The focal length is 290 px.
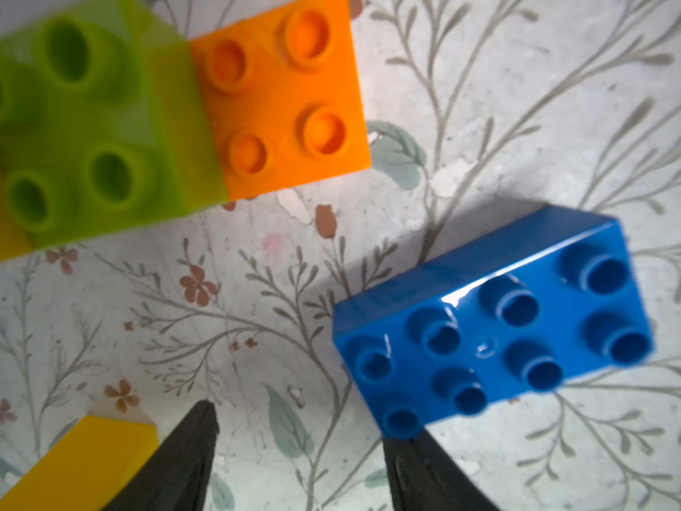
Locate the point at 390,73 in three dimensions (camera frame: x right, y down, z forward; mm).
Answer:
(12, -42, 72)

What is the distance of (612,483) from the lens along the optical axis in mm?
105

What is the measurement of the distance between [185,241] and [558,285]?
0.317 feet

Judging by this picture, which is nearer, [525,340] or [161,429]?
[525,340]

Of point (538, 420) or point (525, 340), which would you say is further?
point (538, 420)

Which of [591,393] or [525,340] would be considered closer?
[525,340]

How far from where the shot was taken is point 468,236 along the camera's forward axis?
83 millimetres

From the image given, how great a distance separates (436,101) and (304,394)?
0.09 meters

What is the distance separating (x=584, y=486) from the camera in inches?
4.15

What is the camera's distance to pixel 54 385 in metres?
0.10

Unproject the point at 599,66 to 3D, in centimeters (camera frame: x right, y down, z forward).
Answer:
(5.8, -4.0, 7.2)

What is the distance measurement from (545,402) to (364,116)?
0.321 ft

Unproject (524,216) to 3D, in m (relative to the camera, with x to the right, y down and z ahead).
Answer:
(0.048, -0.010, 0.082)

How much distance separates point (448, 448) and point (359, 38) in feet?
0.40

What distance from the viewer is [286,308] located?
9.0cm

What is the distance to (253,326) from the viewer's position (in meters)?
0.09

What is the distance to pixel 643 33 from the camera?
0.233ft

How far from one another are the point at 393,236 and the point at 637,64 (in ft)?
0.21

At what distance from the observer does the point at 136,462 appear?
0.10 m

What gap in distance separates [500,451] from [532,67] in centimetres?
10.7

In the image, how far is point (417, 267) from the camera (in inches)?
3.36
